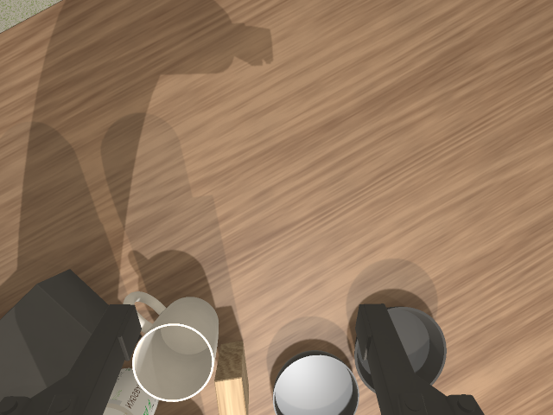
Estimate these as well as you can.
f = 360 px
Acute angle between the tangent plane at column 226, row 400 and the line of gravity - 90 degrees
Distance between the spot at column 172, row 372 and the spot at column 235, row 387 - 74mm
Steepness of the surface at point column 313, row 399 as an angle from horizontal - 0 degrees
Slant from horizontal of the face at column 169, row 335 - 0 degrees
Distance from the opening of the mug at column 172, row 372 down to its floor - 81mm
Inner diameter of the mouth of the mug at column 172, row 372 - 67mm
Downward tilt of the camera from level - 85 degrees
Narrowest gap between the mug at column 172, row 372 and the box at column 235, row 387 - 6mm
